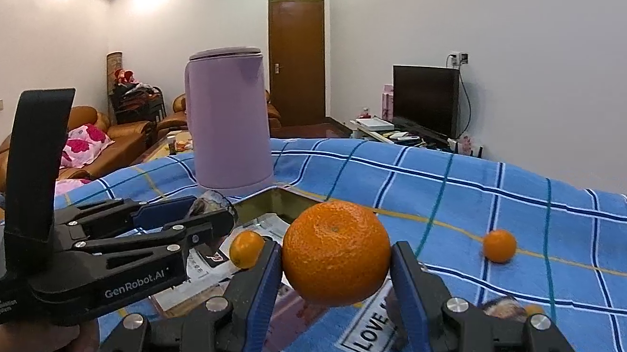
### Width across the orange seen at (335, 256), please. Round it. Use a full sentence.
Measured across, the orange seen at (335, 256) comes to 4 centimeters.

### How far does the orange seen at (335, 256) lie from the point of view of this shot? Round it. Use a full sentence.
The orange seen at (335, 256) appears at a camera distance of 10 centimeters.

